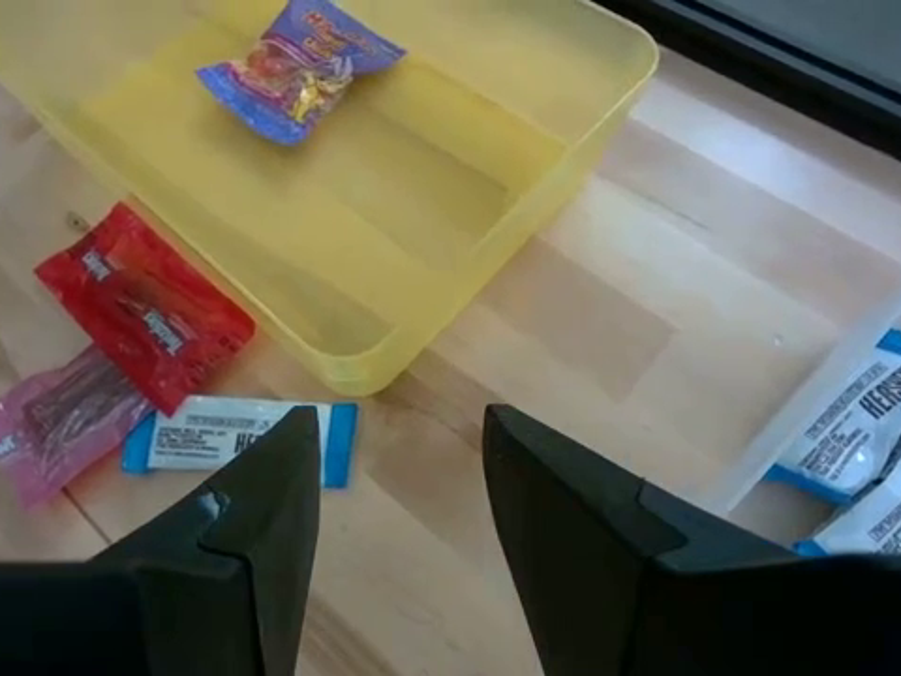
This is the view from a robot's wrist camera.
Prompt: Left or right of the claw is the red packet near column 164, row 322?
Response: It's left for the red packet near column 164, row 322.

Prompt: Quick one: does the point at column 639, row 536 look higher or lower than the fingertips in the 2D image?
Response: The point at column 639, row 536 is lower in the 2D image.

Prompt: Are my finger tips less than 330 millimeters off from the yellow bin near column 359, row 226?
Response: Yes.

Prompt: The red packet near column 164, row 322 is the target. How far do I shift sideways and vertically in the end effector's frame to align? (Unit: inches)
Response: The alignment correction needed for the red packet near column 164, row 322 in the end effector's frame is 3.7 inches left and 1.2 inches down.

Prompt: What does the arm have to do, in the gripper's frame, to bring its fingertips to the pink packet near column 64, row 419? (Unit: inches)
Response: You'd move 5.2 inches left, 2.5 inches down and 4.9 inches forward.

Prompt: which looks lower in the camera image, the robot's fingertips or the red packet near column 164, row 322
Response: In the camera image, the robot's fingertips appear lower than the red packet near column 164, row 322.

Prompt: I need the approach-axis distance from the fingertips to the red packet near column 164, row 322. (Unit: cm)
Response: The red packet near column 164, row 322: 14.8 centimeters.

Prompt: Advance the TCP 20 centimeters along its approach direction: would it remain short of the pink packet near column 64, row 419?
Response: No.

